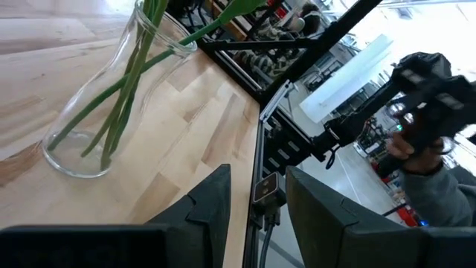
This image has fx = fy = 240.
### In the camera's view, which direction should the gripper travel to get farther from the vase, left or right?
Right

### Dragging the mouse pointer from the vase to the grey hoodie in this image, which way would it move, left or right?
Right

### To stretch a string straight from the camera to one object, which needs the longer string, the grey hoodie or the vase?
The grey hoodie

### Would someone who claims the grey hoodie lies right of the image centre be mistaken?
No

